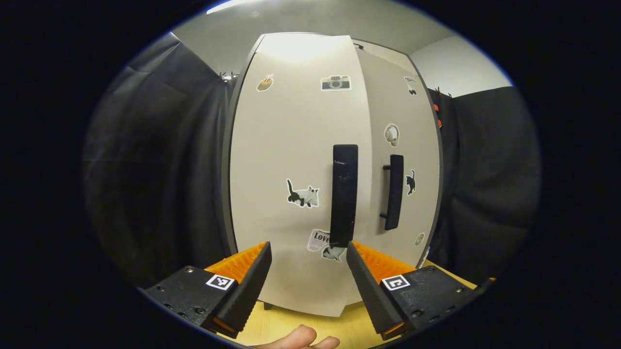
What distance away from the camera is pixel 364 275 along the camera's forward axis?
84mm

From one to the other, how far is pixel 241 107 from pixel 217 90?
2.708ft

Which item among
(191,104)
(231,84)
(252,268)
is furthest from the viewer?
(231,84)

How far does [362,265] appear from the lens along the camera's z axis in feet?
0.312

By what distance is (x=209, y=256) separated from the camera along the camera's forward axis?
0.598 meters

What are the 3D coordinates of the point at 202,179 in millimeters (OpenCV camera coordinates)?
(-558, 15, 668)

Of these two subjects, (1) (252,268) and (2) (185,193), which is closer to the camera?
(1) (252,268)

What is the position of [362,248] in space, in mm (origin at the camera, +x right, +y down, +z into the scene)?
(49, 77, 125)

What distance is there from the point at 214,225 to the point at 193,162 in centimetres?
40.4

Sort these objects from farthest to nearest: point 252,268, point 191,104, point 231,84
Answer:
point 231,84 > point 191,104 > point 252,268

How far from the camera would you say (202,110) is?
618mm

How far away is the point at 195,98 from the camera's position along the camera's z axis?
52.6cm

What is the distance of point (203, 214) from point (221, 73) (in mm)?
1074

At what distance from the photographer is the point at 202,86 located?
54.5 centimetres

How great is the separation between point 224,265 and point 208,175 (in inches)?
31.50

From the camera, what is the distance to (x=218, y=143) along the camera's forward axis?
78.0 cm

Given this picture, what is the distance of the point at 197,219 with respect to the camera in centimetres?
60.3

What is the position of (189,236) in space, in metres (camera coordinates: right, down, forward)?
(-0.582, 0.327, 0.531)

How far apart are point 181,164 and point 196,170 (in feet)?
0.363

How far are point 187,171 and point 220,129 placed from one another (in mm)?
371

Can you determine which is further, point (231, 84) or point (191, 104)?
point (231, 84)

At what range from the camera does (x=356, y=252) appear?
0.383 feet
